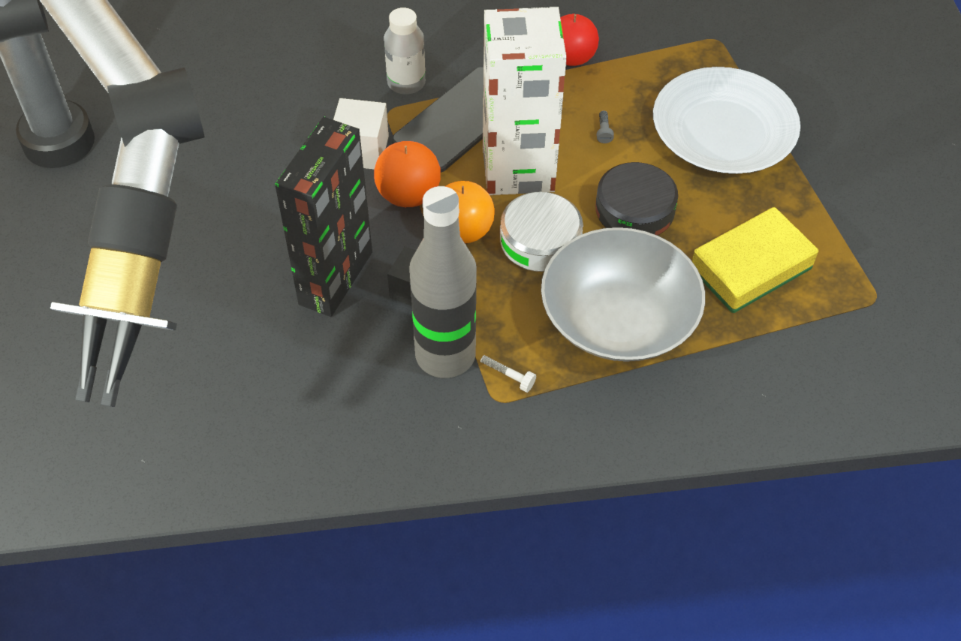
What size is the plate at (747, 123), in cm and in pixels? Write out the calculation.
Real size ≈ 16.2 cm
Edge pixels: (655, 105), (799, 134)
Size in pixels = √((799 − 655)² + (134 − 105)²) = 147 px
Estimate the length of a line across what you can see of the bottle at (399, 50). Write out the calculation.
Real size ≈ 4.3 cm
Edge pixels: (385, 52), (423, 49)
Size in pixels = √((423 − 385)² + (52 − 49)²) = 38 px
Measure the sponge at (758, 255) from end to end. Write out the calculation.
Real size ≈ 11.4 cm
Edge pixels: (707, 285), (800, 232)
Size in pixels = √((800 − 707)² + (285 − 232)²) = 107 px
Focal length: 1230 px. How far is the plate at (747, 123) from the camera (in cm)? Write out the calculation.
Depth = focal length × real size / size in pixels = 1230 × 16.2 / 147 = 135.6 cm
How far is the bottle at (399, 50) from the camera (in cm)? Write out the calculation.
Depth = focal length × real size / size in pixels = 1230 × 4.3 / 38 = 139.2 cm
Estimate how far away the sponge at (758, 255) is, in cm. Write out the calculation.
Depth = focal length × real size / size in pixels = 1230 × 11.4 / 107 = 131.0 cm
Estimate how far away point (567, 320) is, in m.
1.225
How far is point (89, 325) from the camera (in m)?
0.997
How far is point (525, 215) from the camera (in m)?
1.275
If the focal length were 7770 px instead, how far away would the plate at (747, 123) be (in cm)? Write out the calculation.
Depth = focal length × real size / size in pixels = 7770 × 16.2 / 147 = 856.3 cm
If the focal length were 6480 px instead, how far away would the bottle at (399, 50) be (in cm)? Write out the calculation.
Depth = focal length × real size / size in pixels = 6480 × 4.3 / 38 = 733.3 cm
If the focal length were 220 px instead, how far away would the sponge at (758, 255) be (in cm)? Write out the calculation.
Depth = focal length × real size / size in pixels = 220 × 11.4 / 107 = 23.4 cm
